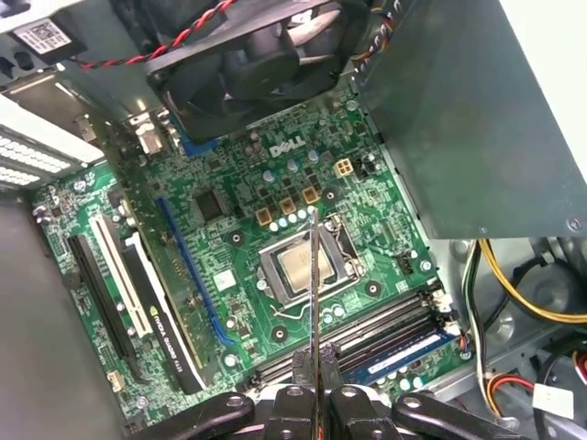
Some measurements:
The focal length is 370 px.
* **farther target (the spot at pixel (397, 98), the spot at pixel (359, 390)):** The spot at pixel (397, 98).
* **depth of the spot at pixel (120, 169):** 20 cm.
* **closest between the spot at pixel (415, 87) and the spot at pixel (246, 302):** The spot at pixel (415, 87).
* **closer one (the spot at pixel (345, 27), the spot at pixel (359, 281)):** The spot at pixel (345, 27).
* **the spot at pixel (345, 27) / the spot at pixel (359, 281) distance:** 17 cm.
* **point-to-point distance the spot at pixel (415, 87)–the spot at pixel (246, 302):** 18 cm.
